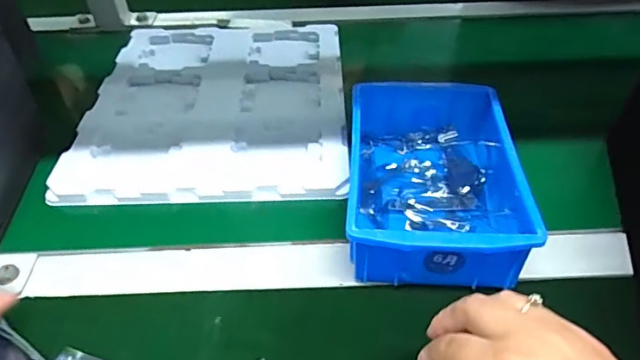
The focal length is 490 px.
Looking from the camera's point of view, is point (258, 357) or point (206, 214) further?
point (206, 214)

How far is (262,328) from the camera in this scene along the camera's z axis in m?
0.34

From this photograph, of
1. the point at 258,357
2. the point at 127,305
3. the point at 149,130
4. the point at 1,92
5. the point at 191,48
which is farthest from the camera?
the point at 191,48

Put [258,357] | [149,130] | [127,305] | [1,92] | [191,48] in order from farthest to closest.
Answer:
[191,48]
[149,130]
[1,92]
[127,305]
[258,357]

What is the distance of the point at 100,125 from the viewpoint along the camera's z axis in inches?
20.55

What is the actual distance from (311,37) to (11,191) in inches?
15.73

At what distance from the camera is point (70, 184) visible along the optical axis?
45.1 cm

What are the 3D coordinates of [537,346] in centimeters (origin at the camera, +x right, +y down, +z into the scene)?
(9.4, 7.2, 20.9)

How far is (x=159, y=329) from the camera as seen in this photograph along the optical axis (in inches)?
13.74

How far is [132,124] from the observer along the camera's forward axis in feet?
1.73

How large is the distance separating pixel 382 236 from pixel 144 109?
0.35 metres

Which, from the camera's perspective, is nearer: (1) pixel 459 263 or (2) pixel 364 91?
(1) pixel 459 263

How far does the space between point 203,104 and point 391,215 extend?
0.26 metres

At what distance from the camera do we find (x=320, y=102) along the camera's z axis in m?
0.53

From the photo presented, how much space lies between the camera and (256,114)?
0.53m

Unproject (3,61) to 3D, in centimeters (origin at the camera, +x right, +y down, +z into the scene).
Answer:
(-28.8, -10.8, 44.4)

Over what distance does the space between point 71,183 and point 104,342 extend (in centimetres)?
17.9

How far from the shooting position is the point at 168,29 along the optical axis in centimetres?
68.4

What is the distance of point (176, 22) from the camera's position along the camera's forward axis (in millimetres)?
720

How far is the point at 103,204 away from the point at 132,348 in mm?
162

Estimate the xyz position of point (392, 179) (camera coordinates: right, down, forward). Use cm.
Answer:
(6.6, 0.0, 44.5)

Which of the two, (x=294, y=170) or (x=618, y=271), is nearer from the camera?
(x=618, y=271)

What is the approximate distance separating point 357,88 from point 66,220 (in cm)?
30.0
